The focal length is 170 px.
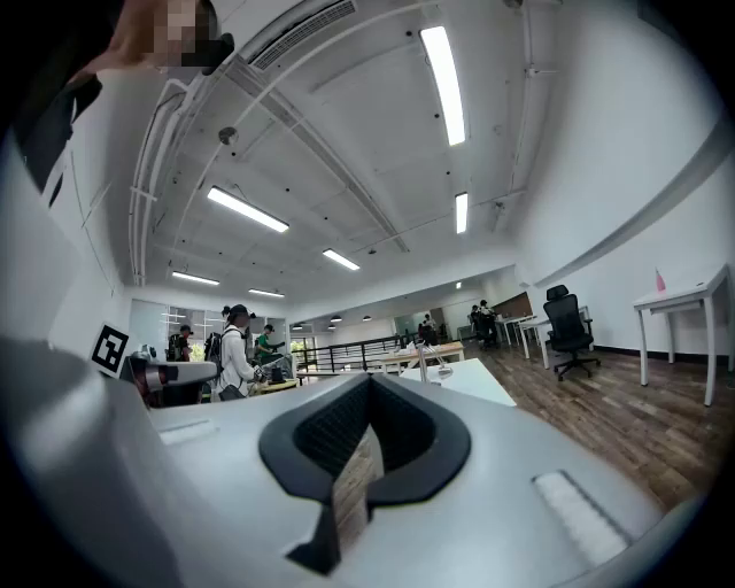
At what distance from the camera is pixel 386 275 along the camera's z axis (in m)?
5.253

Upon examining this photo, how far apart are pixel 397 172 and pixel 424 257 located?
2.746m

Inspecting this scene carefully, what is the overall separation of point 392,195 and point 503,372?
382.8 cm

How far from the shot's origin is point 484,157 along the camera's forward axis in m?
2.071

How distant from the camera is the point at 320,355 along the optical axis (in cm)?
549.4

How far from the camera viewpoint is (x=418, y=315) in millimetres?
5646

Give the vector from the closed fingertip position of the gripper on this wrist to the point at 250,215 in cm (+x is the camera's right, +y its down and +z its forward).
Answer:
(-166.1, -108.4, 187.5)

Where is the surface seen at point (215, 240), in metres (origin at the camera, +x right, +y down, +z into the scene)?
(-3.802, -1.203, 3.250)

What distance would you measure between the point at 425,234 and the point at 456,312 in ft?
9.439

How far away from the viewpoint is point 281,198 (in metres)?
2.705

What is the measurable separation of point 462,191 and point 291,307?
22.063ft

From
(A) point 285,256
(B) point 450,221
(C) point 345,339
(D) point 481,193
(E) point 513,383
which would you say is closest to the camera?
(E) point 513,383

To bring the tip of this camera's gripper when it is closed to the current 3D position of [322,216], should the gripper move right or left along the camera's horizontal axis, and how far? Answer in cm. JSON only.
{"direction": "left", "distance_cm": 105.0}

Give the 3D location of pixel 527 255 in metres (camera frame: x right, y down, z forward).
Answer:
(3.579, -0.797, 3.137)

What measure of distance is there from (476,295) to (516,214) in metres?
2.941

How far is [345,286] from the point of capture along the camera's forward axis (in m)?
5.848

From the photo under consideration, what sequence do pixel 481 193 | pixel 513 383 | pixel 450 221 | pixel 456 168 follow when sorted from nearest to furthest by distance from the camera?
pixel 513 383 → pixel 456 168 → pixel 481 193 → pixel 450 221

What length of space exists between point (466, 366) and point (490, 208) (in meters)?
3.900

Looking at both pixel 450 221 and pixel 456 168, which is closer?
pixel 456 168

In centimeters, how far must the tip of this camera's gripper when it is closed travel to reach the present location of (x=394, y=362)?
253.0

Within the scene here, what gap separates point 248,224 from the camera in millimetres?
3097

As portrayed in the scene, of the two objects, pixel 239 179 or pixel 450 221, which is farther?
pixel 450 221

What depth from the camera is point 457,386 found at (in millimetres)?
761

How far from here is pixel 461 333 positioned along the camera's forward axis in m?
5.231

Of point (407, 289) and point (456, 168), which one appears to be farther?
point (407, 289)

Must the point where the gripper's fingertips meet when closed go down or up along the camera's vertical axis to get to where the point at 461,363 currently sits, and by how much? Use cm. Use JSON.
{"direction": "down", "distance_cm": 51.9}

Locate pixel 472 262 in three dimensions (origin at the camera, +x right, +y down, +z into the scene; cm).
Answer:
(267.1, -73.8, 418.7)
